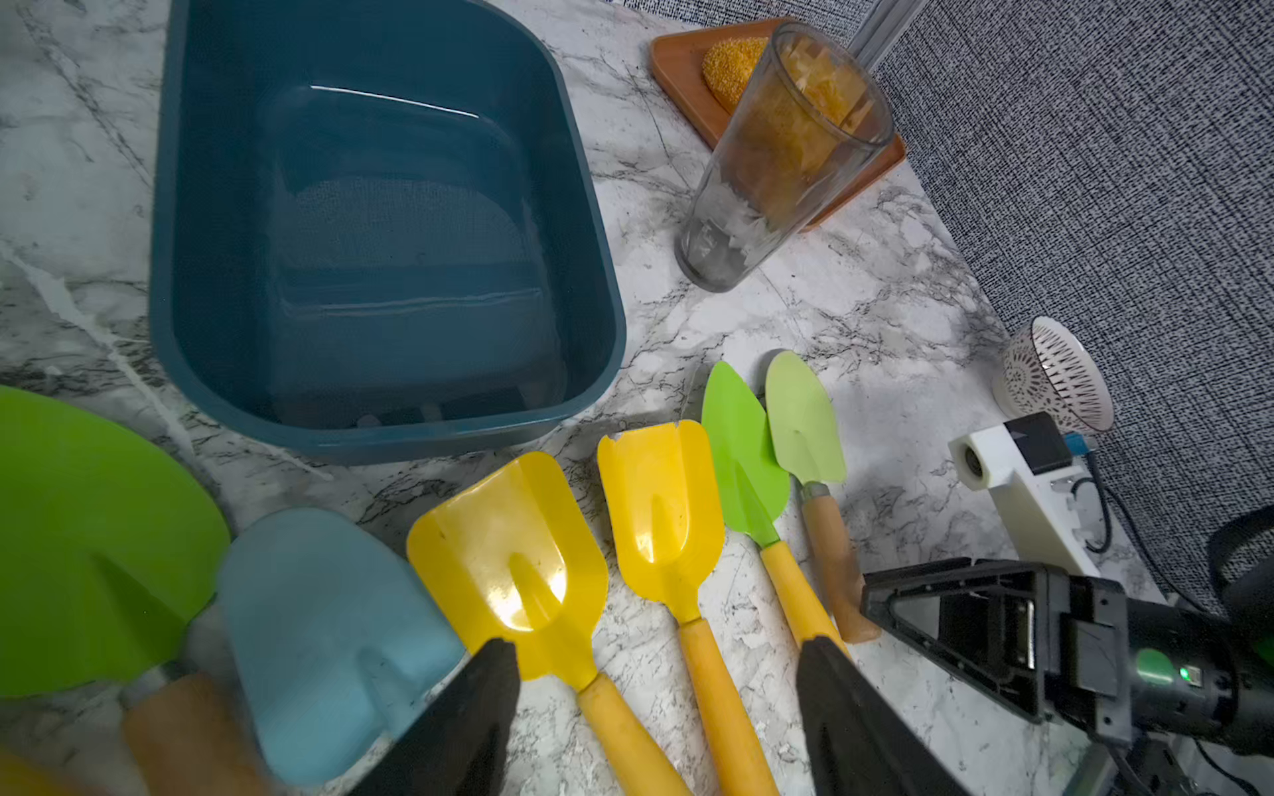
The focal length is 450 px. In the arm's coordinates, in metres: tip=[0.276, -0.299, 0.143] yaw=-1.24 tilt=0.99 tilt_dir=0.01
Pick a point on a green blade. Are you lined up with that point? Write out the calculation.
Green blade: at (803, 416)
Going straight down, the gripper lands at: (532, 644)
Gap right in the picture ≈ 0.173 m
Gap up in the picture ≈ 0.132 m
Picture right, in the arm's axes = (cos(yaw), sin(yaw)) = (cos(-1.24), sin(-1.24)) = (0.325, -0.946)
Picture up, in the arm's axes = (-sin(yaw), cos(yaw)) = (0.946, 0.325)
Move = gap right * picture right + gap up * picture up = 0.173 * (0.325, -0.946) + 0.132 * (0.946, 0.325) = (0.181, -0.121) m
New position = tip + move = (0.276, -0.299) + (0.181, -0.121) = (0.457, -0.420) m
Distance to move = sqrt(0.181^2 + (-0.121)^2) = 0.218 m
Lined up (within 0.02 m)? 0.218 >= 0.02, so no
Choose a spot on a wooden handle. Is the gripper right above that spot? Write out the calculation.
Wooden handle: at (732, 739)
Going straight down, the gripper lands at: (532, 644)
Gap right in the picture ≈ 0.092 m
Gap up in the picture ≈ -0.037 m
Picture right, in the arm's axes = (cos(yaw), sin(yaw)) = (cos(-1.24), sin(-1.24)) = (0.325, -0.946)
Picture up, in the arm's axes = (-sin(yaw), cos(yaw)) = (0.946, 0.325)
Move = gap right * picture right + gap up * picture up = 0.092 * (0.325, -0.946) + (-0.037) * (0.946, 0.325) = (-0.005, -0.099) m
New position = tip + move = (0.276, -0.299) + (-0.005, -0.099) = (0.271, -0.398) m
Distance to move = sqrt((-0.005)^2 + (-0.099)^2) = 0.099 m
Lined up (within 0.02 m)? 0.099 >= 0.02, so no
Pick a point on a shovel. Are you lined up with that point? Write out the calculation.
Shovel: at (657, 465)
Going straight down, the gripper lands at: (532, 644)
Gap right in the picture ≈ 0.056 m
Gap up in the picture ≈ 0.081 m
Picture right, in the arm's axes = (cos(yaw), sin(yaw)) = (cos(-1.24), sin(-1.24)) = (0.325, -0.946)
Picture up, in the arm's axes = (-sin(yaw), cos(yaw)) = (0.946, 0.325)
Move = gap right * picture right + gap up * picture up = 0.056 * (0.325, -0.946) + 0.081 * (0.946, 0.325) = (0.095, -0.027) m
New position = tip + move = (0.276, -0.299) + (0.095, -0.027) = (0.371, -0.326) m
Distance to move = sqrt(0.095^2 + (-0.027)^2) = 0.099 m
Lined up (within 0.02 m)? 0.099 >= 0.02, so no
